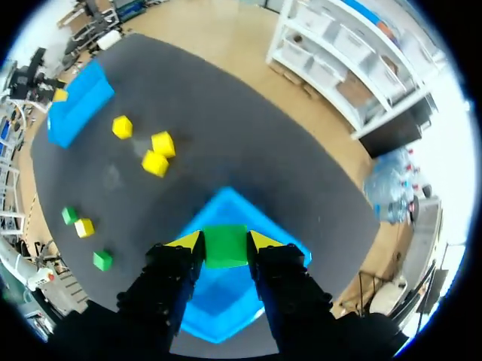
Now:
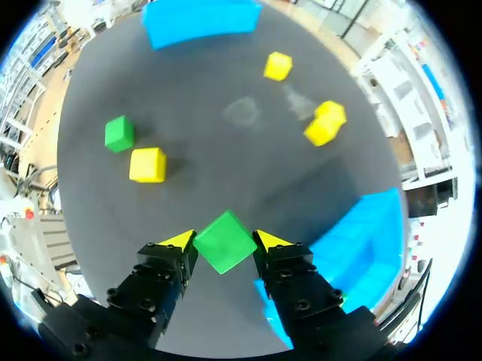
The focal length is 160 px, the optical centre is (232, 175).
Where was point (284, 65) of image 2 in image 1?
[123, 125]
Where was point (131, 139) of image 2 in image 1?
[75, 216]
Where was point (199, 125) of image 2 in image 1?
[97, 196]
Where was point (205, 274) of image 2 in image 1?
[130, 277]
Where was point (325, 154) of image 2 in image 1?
[170, 178]
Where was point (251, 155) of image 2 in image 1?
[121, 204]
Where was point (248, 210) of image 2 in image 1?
[130, 237]
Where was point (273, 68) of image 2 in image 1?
[118, 131]
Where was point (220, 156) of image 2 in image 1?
[109, 210]
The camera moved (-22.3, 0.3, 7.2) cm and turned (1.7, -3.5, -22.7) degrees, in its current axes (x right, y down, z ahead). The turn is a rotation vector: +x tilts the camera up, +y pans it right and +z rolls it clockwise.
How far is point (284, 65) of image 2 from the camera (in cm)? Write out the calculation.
Match in image 1: (123, 125)
Lens distortion: too large to triangulate
Depth ≈ 18.8 cm
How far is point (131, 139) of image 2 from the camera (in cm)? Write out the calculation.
Match in image 1: (75, 216)
Lens distortion: too large to triangulate
Depth ≈ 17.0 cm
